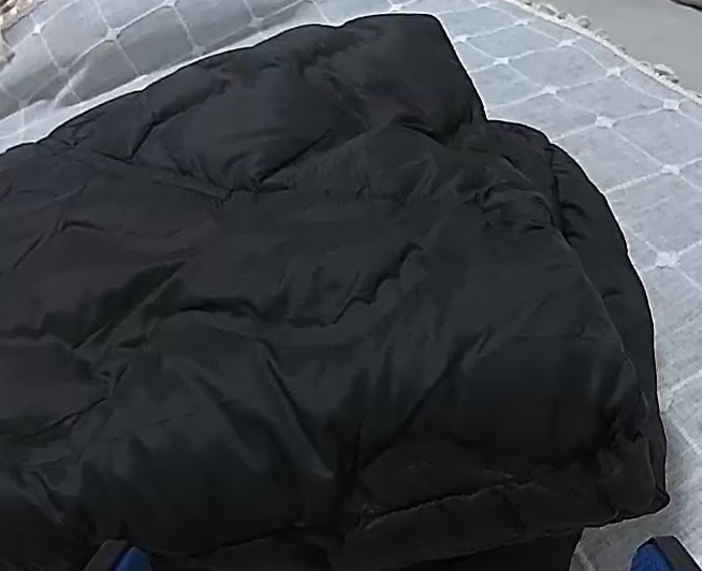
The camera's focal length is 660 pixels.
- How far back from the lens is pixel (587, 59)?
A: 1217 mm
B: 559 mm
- B
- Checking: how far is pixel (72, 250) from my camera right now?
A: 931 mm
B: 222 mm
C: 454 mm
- B
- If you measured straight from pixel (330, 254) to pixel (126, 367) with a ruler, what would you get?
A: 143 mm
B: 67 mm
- B
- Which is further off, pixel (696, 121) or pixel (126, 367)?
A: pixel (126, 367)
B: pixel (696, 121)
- B
